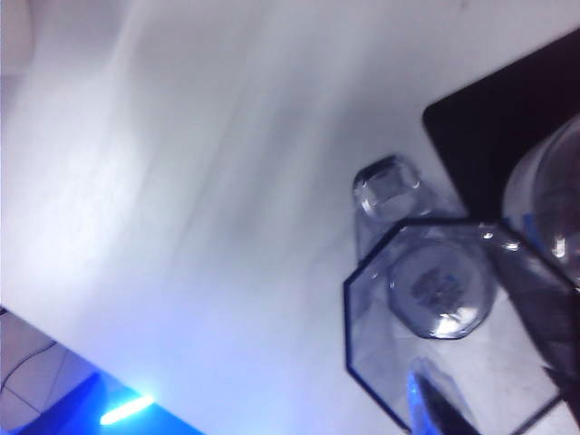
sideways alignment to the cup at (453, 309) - 10cm to the right
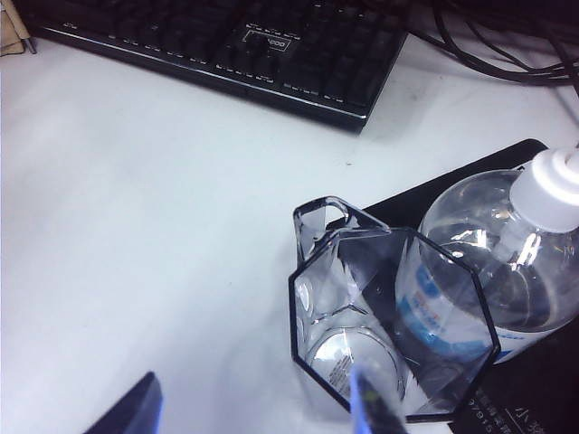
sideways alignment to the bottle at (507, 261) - 10cm to the right
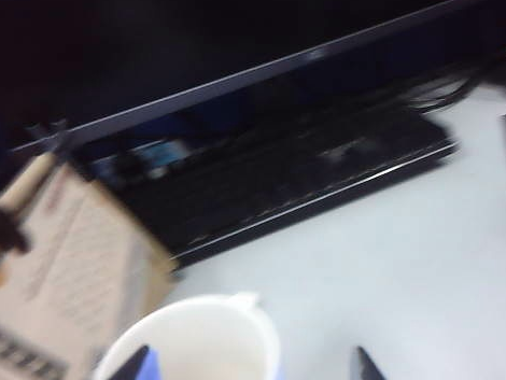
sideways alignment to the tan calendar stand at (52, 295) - 15cm to the left
